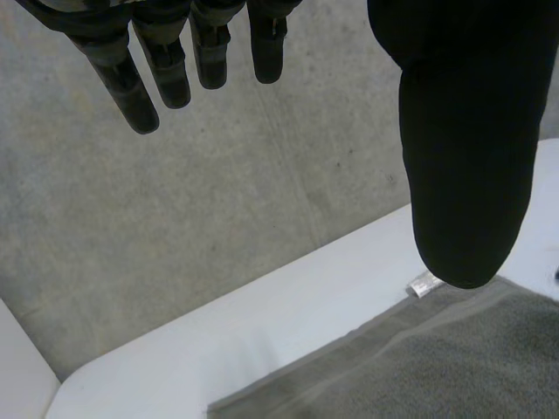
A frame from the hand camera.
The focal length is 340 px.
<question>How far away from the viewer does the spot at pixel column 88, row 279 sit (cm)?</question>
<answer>62.4 centimeters.</answer>
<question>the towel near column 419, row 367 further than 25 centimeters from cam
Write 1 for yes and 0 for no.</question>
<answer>1</answer>
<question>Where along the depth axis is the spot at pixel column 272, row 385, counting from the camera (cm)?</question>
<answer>41.8 centimeters.</answer>
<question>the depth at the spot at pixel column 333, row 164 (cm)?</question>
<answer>72.5 centimeters.</answer>
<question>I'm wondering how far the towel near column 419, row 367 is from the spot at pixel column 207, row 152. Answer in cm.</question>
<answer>48.9 centimeters.</answer>
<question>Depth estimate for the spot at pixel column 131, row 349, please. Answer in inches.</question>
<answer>24.8 inches.</answer>
